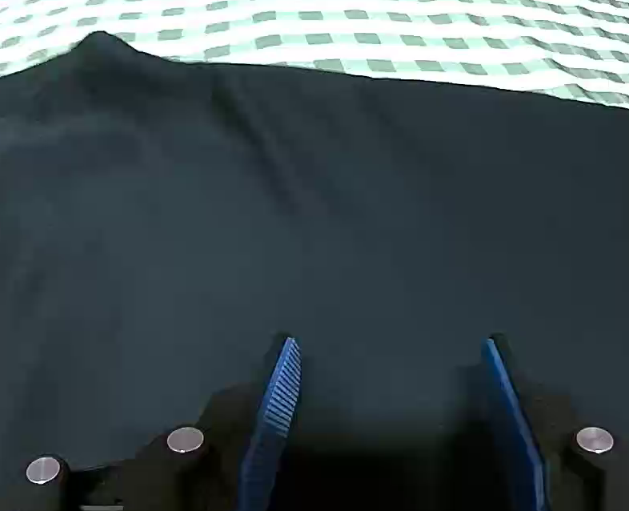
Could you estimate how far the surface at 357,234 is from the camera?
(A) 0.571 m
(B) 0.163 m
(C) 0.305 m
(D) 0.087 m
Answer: B
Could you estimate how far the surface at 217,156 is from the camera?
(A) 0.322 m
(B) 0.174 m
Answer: B
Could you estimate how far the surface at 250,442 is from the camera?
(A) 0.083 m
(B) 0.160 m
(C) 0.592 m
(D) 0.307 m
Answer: A
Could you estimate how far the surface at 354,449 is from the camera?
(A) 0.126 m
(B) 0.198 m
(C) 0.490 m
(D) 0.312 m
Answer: A
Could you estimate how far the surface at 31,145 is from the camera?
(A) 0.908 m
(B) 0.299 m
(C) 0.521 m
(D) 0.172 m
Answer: D
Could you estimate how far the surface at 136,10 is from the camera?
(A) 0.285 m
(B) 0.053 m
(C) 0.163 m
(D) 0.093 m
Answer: A
